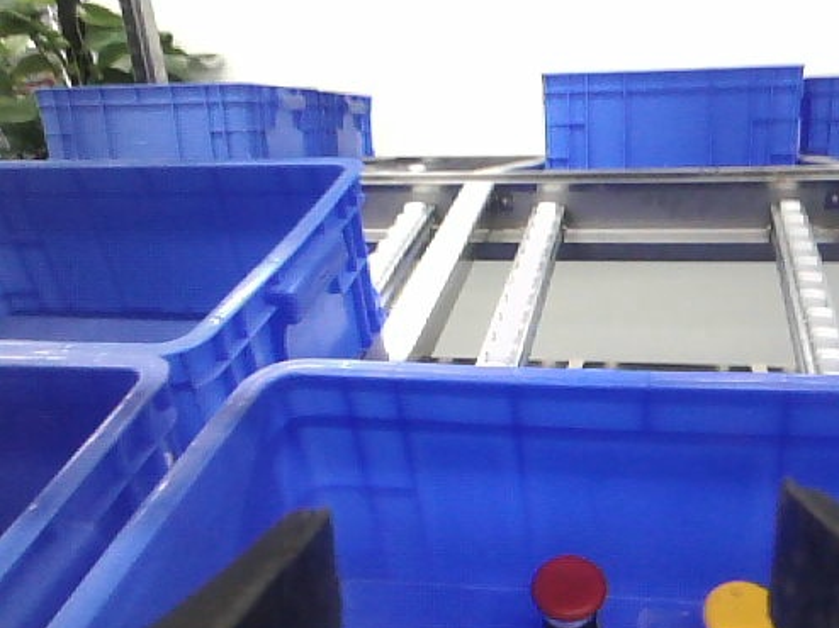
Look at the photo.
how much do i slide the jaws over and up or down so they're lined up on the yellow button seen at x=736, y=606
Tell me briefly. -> Just 9.2 cm to the right and 19.6 cm down.
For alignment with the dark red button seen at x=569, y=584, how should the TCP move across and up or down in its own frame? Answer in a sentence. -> Go 1.2 cm to the right and 20.0 cm down.
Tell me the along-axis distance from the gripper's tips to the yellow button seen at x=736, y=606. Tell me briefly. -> 23.7 cm from the fingertips.
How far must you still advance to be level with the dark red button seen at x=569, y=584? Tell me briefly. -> 25.8 cm ahead.
